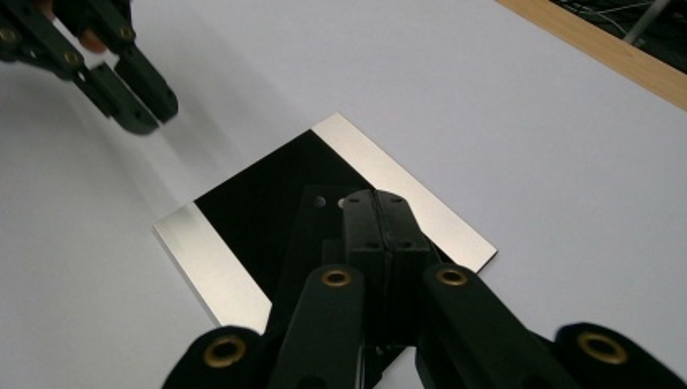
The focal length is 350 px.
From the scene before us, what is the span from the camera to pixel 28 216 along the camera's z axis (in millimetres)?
227

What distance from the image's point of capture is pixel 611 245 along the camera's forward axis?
23.9 cm

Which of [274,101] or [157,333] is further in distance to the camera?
[274,101]

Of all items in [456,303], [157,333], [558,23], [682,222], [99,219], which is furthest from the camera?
[558,23]

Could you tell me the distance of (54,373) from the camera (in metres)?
0.183

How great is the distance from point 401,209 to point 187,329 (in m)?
0.161

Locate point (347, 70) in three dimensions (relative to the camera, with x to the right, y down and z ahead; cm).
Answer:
(0.4, -11.1, 31.5)

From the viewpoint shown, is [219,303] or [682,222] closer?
[219,303]

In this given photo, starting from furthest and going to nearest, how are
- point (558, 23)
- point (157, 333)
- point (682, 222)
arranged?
point (558, 23) > point (682, 222) > point (157, 333)

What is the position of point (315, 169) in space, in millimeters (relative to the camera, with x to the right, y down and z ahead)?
(-20, -18, 256)

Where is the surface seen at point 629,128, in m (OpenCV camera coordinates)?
(0.244, -0.056, 0.297)

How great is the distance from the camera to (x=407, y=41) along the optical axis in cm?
34.1

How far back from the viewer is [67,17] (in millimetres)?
197

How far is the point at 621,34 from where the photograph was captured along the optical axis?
1538 millimetres

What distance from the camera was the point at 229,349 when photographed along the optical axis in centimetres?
5.7

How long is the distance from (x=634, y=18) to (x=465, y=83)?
1892mm

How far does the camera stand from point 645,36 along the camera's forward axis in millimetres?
1607

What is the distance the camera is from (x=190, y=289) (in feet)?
0.685

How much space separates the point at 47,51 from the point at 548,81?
0.366m

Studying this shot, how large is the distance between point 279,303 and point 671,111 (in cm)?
37.4

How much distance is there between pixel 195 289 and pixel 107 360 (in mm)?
55

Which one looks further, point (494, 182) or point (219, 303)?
point (494, 182)

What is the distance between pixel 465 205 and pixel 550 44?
224 mm
